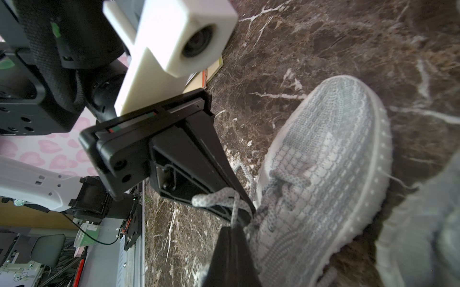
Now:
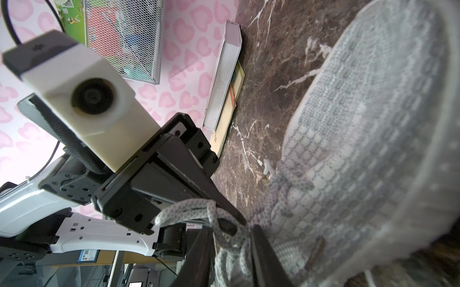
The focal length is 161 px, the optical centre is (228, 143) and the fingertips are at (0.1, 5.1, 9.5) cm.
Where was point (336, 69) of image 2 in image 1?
[312, 109]
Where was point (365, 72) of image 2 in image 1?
[330, 114]
